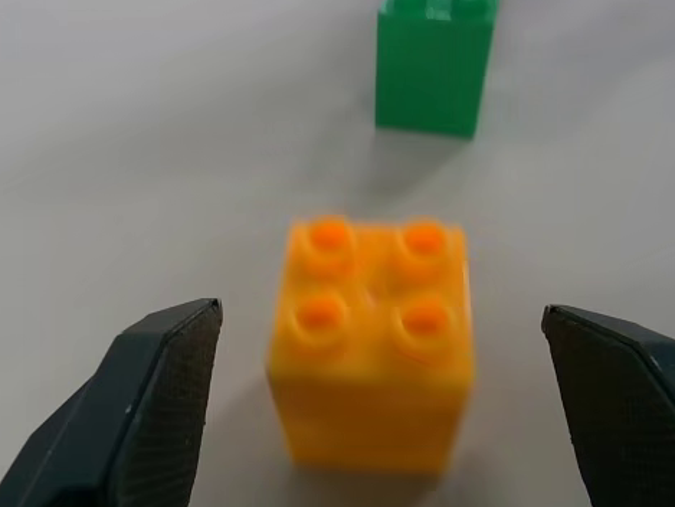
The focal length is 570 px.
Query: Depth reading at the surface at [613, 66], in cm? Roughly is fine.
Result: about 18cm
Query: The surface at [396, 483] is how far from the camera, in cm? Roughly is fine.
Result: about 10cm
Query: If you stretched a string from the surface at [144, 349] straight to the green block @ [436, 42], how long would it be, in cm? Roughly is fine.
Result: about 11cm
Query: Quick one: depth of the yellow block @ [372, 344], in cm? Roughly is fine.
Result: about 8cm
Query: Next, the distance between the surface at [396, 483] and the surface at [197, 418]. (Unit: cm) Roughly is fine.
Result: about 4cm
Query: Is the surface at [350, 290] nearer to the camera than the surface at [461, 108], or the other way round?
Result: the surface at [350, 290]
